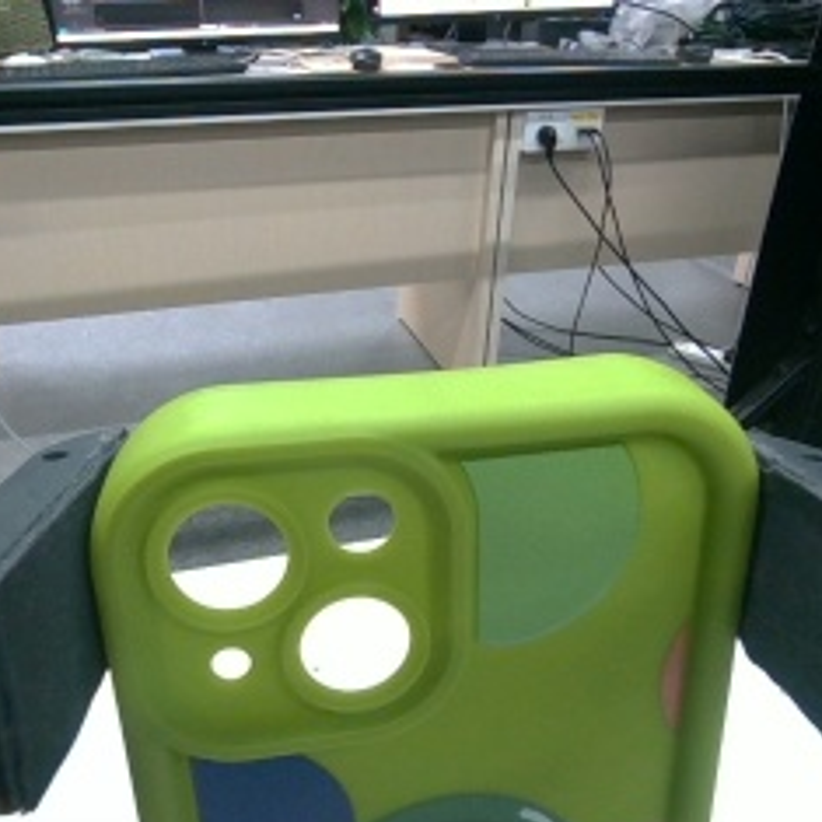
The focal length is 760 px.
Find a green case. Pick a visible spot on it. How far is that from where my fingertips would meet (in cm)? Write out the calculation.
Where the fingertips would meet: at (422, 471), depth ≈ 11.4 cm
Green case: at (449, 680), depth ≈ 9.2 cm
Forward = object depth − fingertip depth = 9.2 − 11.4 = -2.2 cm
Right of the fingertips ≈ 0.1 cm
Down from the fingertips ≈ 2.4 cm
Total distance = √(forward² + right² + down²) = √((-2.2)² + 0.1² + 2.4²) = 3.3 cm
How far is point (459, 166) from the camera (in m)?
1.533
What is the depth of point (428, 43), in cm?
171.2
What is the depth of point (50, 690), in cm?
7.7
